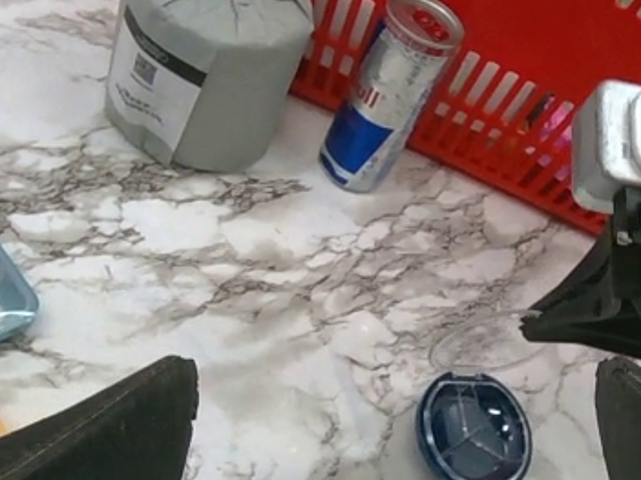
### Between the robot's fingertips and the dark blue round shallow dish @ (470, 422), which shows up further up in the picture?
The robot's fingertips.

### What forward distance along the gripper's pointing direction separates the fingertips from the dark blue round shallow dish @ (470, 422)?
About 122 mm.

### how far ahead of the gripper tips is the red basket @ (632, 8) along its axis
About 319 mm.

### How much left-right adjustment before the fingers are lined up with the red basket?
131 mm right.

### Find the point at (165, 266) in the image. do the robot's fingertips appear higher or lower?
Lower.

